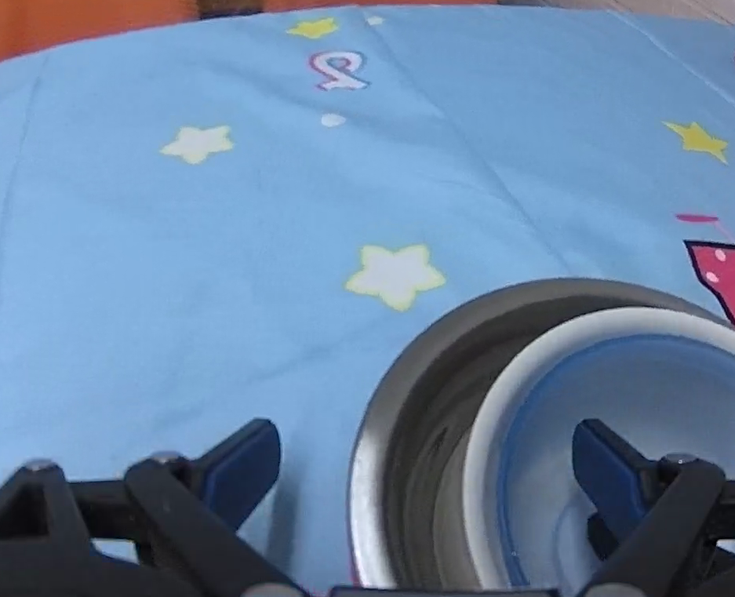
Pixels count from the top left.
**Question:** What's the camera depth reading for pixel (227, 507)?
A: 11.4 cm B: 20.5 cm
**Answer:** A: 11.4 cm

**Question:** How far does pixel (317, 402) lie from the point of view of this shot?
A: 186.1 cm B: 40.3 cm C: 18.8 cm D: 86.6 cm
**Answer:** C: 18.8 cm

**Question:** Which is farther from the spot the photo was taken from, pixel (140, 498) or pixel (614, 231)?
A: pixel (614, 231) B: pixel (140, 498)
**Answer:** A: pixel (614, 231)

